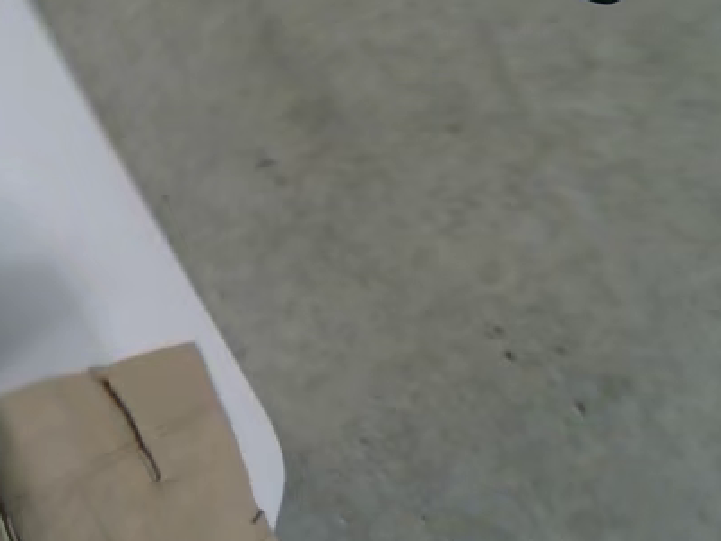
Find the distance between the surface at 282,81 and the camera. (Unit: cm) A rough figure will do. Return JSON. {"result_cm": 54}
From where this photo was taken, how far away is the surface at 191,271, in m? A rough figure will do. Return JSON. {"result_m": 0.59}
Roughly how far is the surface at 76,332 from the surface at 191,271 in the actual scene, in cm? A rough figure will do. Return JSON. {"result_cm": 20}
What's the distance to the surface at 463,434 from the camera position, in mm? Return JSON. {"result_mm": 627}
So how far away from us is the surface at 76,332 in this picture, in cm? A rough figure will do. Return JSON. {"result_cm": 39}
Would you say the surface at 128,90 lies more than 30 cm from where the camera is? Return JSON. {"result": true}
